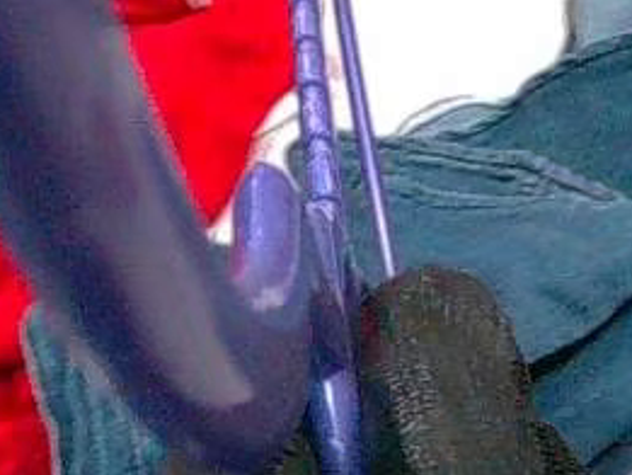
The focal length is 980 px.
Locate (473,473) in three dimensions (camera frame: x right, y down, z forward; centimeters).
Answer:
(1.0, 1.6, 6.5)

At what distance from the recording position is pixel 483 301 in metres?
0.085

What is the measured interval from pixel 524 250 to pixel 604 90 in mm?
105

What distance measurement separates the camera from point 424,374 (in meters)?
0.074

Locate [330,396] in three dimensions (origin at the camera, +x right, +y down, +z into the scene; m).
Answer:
(0.001, 0.013, 0.077)

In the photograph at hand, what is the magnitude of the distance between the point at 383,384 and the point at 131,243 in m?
0.029

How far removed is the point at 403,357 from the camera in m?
0.076

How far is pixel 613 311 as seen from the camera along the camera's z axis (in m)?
0.272

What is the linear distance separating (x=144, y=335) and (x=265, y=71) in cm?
48.1

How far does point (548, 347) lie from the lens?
0.261 m

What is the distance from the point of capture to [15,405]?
334mm

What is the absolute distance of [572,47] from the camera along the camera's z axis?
39.5 centimetres

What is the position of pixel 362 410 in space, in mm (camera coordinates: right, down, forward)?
(4, 14, 77)

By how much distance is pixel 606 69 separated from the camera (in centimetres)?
36.7

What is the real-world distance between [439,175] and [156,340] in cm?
31.2

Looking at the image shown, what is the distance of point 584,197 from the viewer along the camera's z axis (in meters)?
0.325
